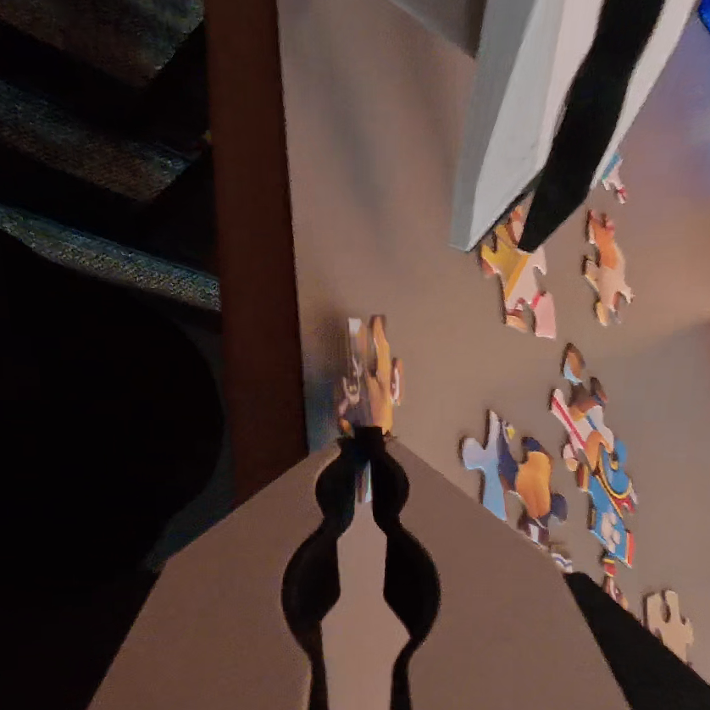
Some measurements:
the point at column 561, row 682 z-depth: 7.1 cm
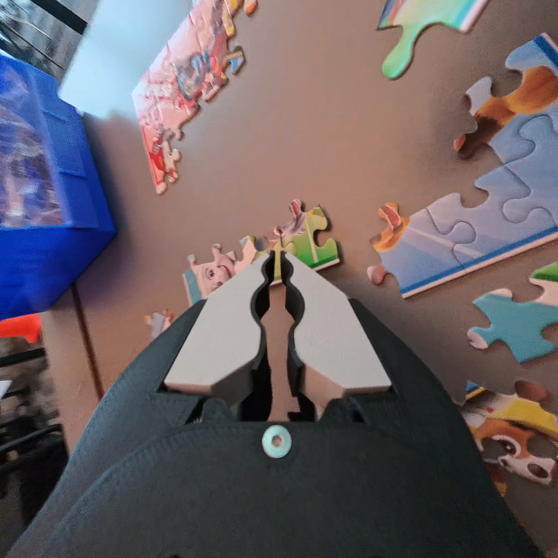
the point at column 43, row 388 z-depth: 256.5 cm
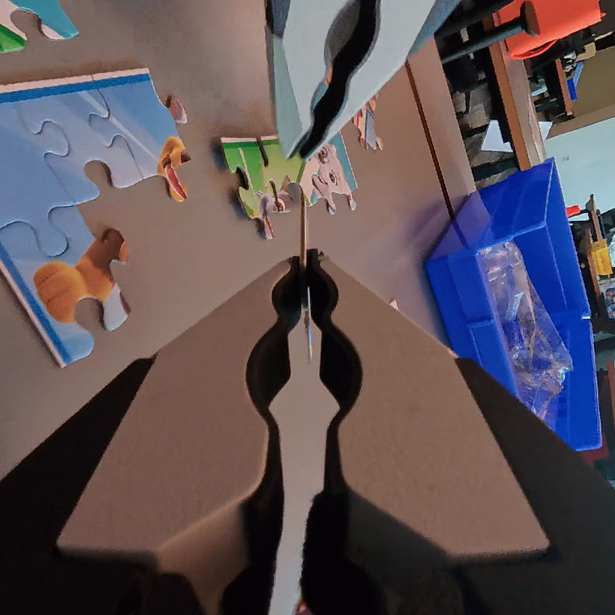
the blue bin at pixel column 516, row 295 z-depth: 45.6 cm
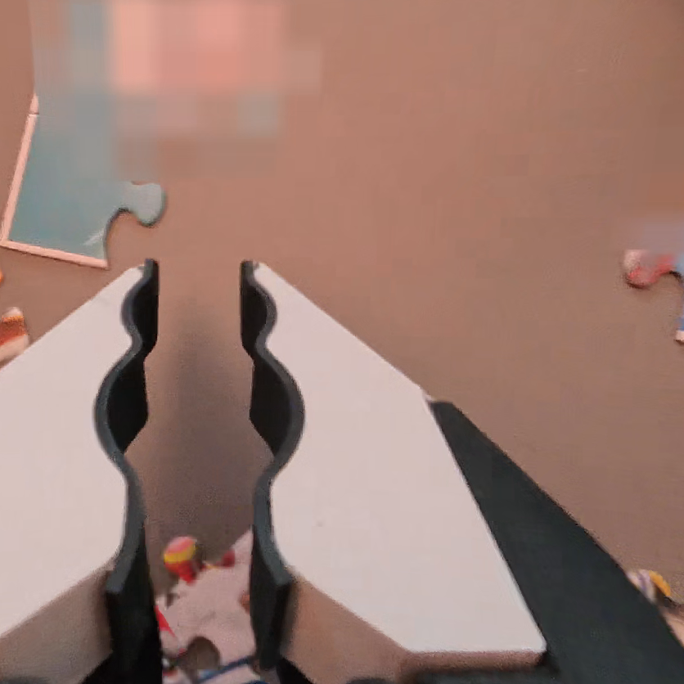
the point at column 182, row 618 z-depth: 16.4 cm
